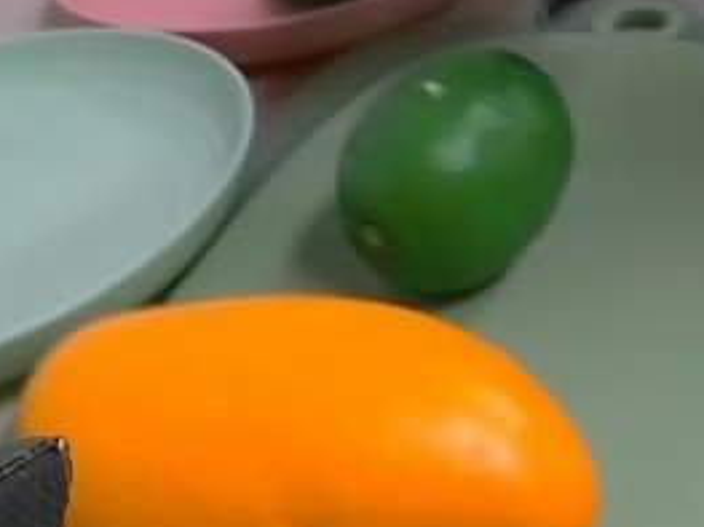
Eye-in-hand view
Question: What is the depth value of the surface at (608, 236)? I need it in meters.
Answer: Approximately 0.283 meters.

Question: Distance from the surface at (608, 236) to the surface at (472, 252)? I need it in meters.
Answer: I'd say 0.057 meters.

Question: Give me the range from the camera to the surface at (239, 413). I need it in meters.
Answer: It's 0.183 meters away.

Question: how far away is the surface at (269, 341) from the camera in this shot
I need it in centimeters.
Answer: Somewhere near 19.4 centimeters.

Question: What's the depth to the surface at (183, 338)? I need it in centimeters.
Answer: It's about 19.8 centimeters away.

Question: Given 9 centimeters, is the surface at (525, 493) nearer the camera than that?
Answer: nope

